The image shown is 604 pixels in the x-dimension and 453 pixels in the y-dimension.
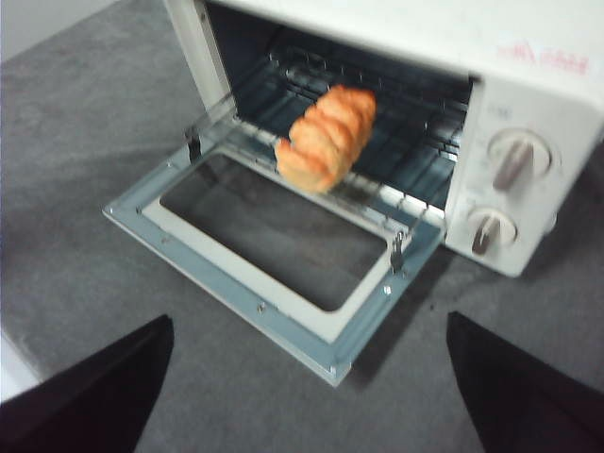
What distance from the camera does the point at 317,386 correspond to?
0.343 m

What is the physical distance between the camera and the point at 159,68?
0.644 meters

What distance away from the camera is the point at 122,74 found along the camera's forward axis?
64.6 cm

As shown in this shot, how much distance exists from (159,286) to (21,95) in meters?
0.445

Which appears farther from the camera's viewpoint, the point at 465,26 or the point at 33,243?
the point at 33,243

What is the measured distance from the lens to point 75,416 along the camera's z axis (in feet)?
0.261

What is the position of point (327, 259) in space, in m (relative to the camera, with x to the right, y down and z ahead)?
(0.017, 0.033, 0.416)

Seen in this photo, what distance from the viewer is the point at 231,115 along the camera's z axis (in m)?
0.484

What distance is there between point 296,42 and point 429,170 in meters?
0.220

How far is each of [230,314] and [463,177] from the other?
0.763 ft

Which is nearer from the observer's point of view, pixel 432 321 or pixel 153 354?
pixel 153 354

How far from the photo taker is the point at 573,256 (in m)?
0.385

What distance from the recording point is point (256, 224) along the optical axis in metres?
0.450

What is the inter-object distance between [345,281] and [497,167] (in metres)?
0.175

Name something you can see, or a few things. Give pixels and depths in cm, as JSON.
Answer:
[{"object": "bread", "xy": [327, 138], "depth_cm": 33.9}, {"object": "oven", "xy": [528, 95], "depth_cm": 23.2}]

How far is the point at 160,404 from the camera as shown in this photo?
0.347 metres

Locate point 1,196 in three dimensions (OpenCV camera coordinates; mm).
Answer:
(-371, -34, 514)
